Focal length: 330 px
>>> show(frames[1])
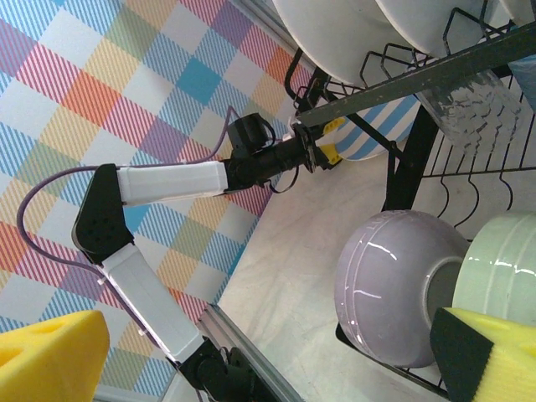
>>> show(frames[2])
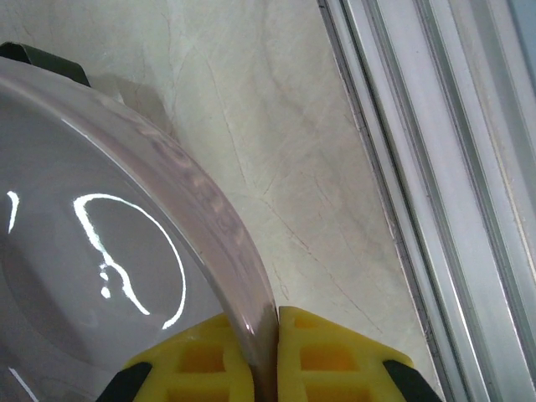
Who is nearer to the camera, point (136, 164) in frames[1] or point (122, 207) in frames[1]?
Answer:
Point (122, 207) in frames[1].
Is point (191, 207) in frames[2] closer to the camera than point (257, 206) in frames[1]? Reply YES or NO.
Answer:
YES.
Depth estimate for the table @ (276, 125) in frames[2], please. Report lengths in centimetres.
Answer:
About 25.1cm.
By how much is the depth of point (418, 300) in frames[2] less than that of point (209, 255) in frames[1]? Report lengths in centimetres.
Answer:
61.1cm.
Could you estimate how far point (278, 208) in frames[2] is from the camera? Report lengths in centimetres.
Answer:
About 25.8cm.
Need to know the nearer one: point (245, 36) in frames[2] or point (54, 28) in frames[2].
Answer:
Point (245, 36) in frames[2].
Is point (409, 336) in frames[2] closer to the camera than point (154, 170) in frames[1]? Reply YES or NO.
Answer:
YES.
